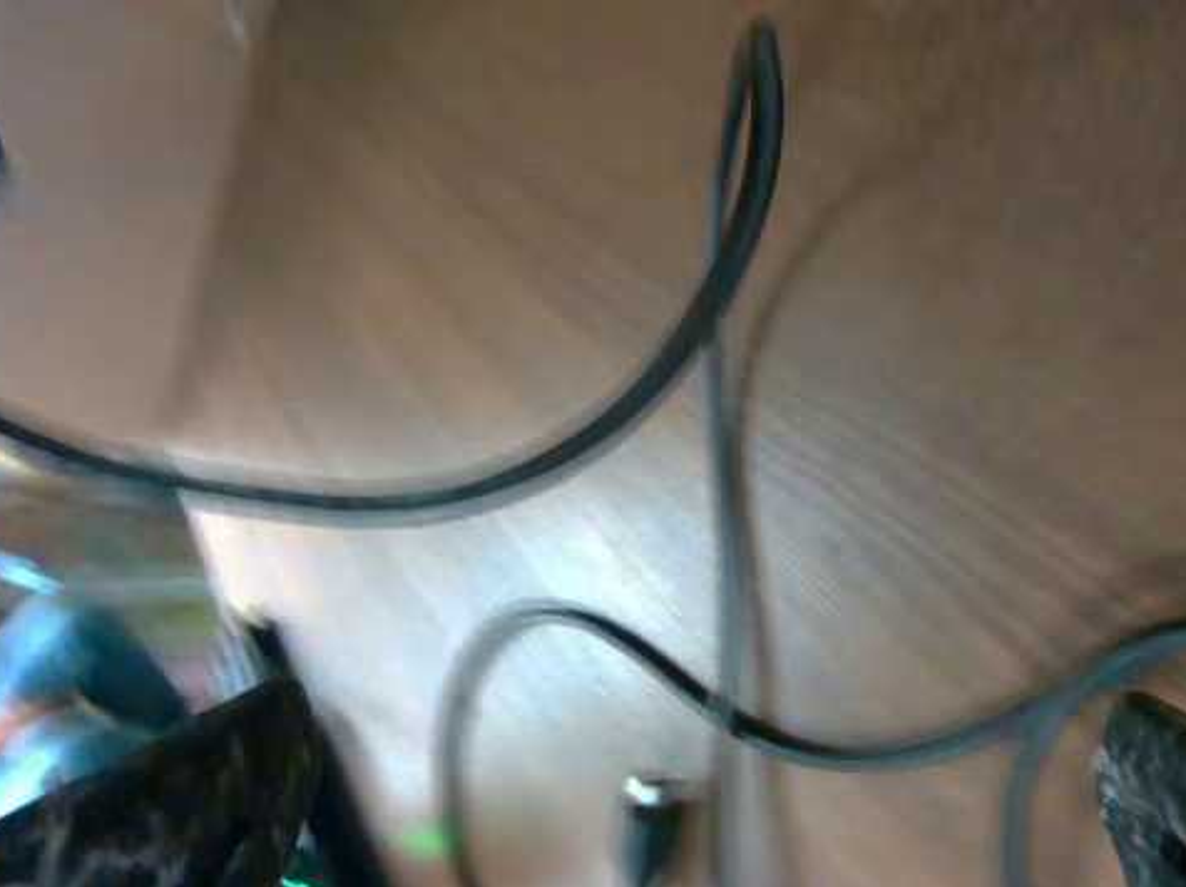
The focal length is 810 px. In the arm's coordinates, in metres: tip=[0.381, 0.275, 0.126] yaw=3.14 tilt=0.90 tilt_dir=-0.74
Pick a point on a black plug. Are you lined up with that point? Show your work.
Black plug: at (652, 798)
Spot straight below the gripper: (1098, 643)
Offset right in the image ≈ -0.151 m
Offset up in the image ≈ -0.066 m
Image right, in the arm's axes = (cos(yaw), sin(yaw)) = (cos(3.14), sin(3.14)) = (-1.000, 0.002)
Image up, in the arm's axes = (-sin(yaw), cos(yaw)) = (-0.002, -1.000)
Move = offset right · image right + offset up · image up = -0.151 · (-1.000, 0.002) + (-0.066) · (-0.002, -1.000) = (0.151, 0.066) m
Goal = tip + move = (0.381, 0.275) + (0.151, 0.066) = (0.532, 0.341) m
Length of the move = √(0.151² + 0.066²) = 0.165 m
Lined up (within 0.02 m)? 0.165 ≥ 0.02, so no
